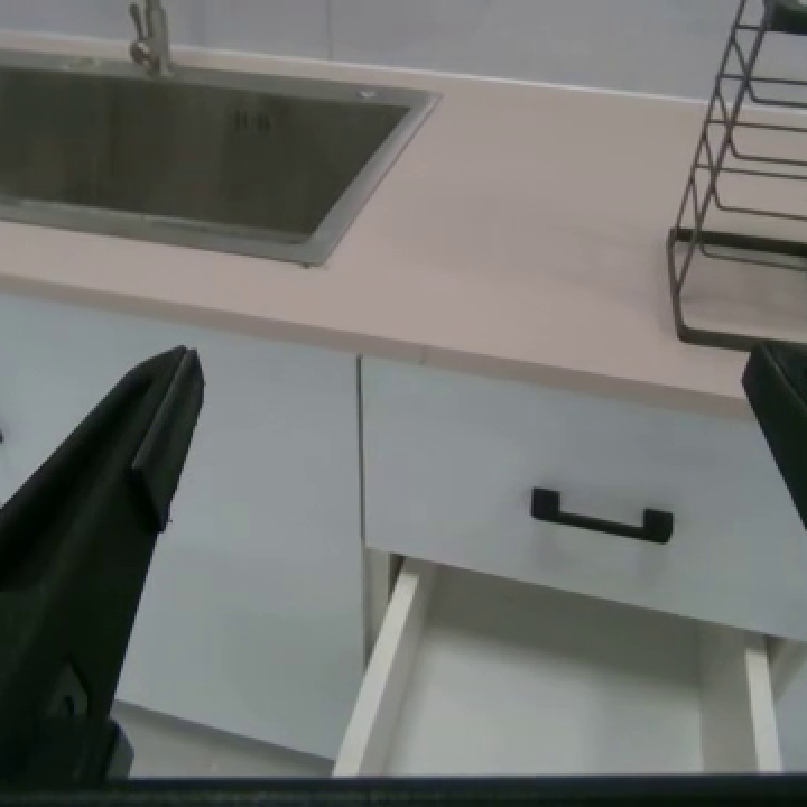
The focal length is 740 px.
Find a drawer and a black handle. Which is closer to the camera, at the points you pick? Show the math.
Drawer: at (530, 680), depth ≈ 73.8 cm
Black handle: at (655, 530), depth ≈ 52.7 cm
Comparison: 52.7 < 73.8
Answer: black handle
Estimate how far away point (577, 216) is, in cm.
62.5
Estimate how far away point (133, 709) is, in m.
1.018
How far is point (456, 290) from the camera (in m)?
0.523
